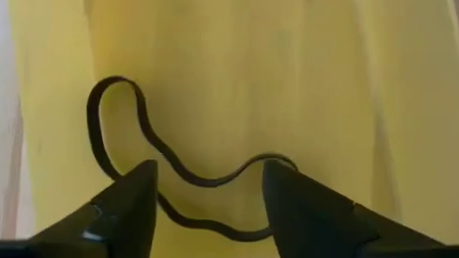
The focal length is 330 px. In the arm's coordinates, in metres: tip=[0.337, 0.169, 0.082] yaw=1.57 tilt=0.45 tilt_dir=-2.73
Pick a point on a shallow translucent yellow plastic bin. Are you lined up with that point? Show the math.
Shallow translucent yellow plastic bin: at (281, 34)
Spot straight below the gripper: (233, 161)
Gap right in the picture ~ 0.030 m
Gap up in the picture ~ 0.077 m
Picture right, in the arm's axes = (cos(yaw), sin(yaw)) = (cos(1.57), sin(1.57)) = (0.001, 1.000)
Picture up, in the arm's axes = (-sin(yaw), cos(yaw)) = (-1.000, 0.001)
Move = gap right * picture right + gap up * picture up = 0.030 * (0.001, 1.000) + 0.077 * (-1.000, 0.001) = (-0.077, 0.030) m
New position = tip + move = (0.337, 0.169) + (-0.077, 0.030) = (0.260, 0.199) m
Distance to move = sqrt((-0.077)**2 + 0.030**2) = 0.083 m
Lined up (within 0.02 m)? 0.083 >= 0.02, so no
